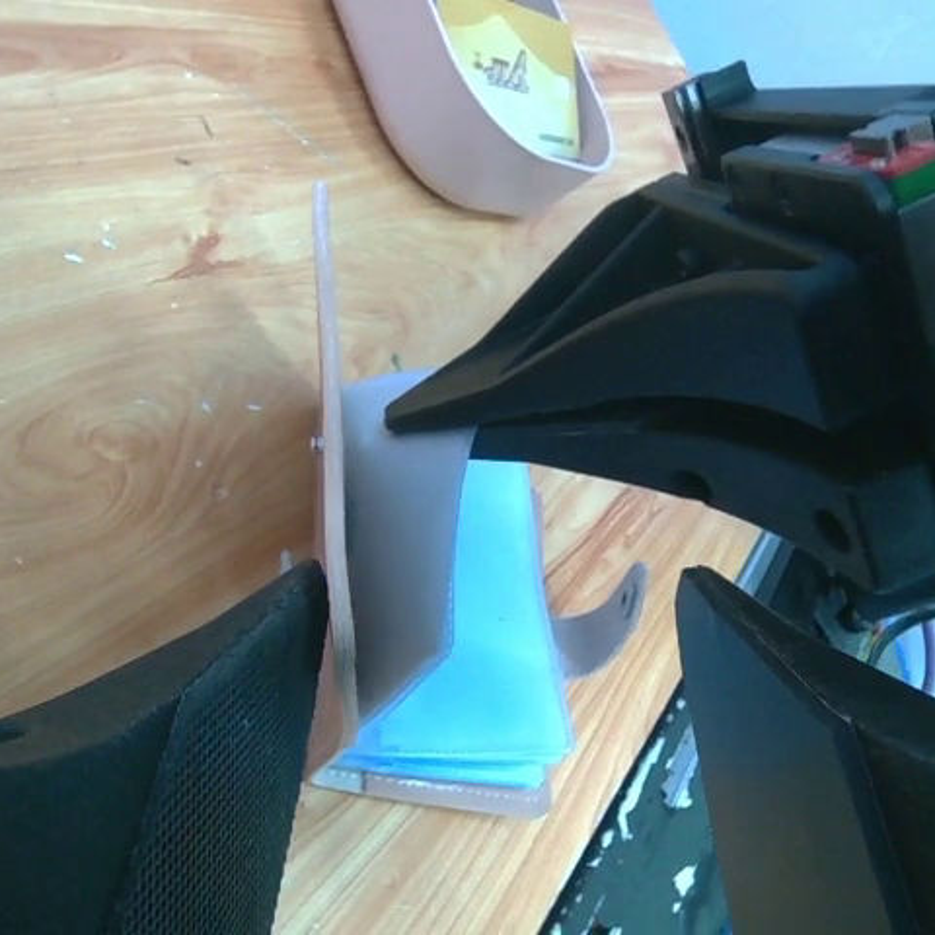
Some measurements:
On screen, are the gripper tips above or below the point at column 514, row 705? Above
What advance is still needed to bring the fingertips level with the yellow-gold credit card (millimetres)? 247 millimetres
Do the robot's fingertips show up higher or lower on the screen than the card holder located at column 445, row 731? Higher
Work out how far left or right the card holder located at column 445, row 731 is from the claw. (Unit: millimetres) Left: 16 millimetres
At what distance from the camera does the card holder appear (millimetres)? 207 millimetres
